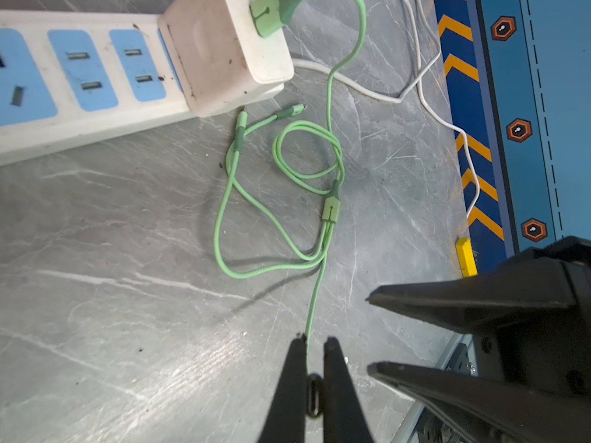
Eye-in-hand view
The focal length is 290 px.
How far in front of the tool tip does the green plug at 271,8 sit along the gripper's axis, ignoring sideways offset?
8.7cm.
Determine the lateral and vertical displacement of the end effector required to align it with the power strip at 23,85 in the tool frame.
Move 11.7cm left and 6.9cm up.
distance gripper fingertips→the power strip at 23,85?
Around 14.8cm, I'd say.
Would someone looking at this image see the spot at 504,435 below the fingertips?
Yes.
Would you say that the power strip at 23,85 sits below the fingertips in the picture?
No.
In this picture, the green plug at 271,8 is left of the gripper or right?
The answer is left.
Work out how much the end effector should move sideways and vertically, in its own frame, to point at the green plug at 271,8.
Go 2.0cm left and 9.5cm up.
